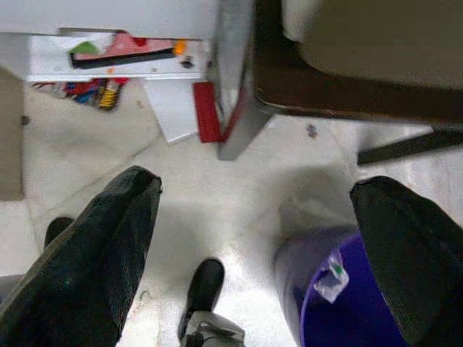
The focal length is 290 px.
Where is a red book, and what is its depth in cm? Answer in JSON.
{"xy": [206, 111], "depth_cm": 67.6}
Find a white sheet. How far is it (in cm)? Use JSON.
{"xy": [170, 108], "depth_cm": 67.9}
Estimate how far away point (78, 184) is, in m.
0.659
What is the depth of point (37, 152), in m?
0.652
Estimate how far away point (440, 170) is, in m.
0.779
